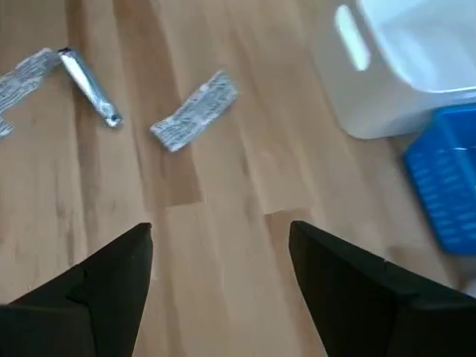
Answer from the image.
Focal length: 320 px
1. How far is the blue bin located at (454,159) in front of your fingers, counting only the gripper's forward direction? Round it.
about 0.12 m
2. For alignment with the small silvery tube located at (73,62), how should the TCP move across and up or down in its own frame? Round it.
left 0.11 m and up 0.05 m
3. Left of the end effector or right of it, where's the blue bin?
right
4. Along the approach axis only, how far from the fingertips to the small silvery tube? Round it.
about 0.18 m
